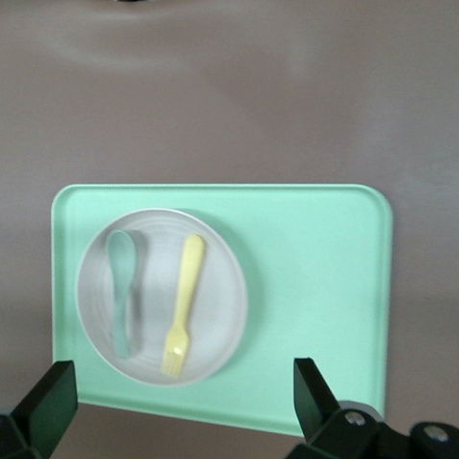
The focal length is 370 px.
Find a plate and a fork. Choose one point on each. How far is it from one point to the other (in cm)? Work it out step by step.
Plate: at (157, 229), depth ≈ 41.9 cm
Fork: at (176, 339), depth ≈ 41.5 cm
Offset across the image ≈ 12.5 cm
Depth offset = 41.9 - 41.5 = 0.4 cm
Total distance = sqrt(offset across the image^2 + depth offset^2) = sqrt(12.5^2 + 0.4^2) = 12.5 cm
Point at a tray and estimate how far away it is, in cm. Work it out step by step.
Location: (310, 244)
Edges: (53, 310), (387, 310)
Size in pixels = 387 - 53 = 334 px
Real size ≈ 37.9 cm
Depth = focal length * real size / size in pixels = 370 * 37.9 / 334 = 42.0 cm
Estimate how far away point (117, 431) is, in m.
0.450
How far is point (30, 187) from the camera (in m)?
0.465
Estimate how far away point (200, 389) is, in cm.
42.0
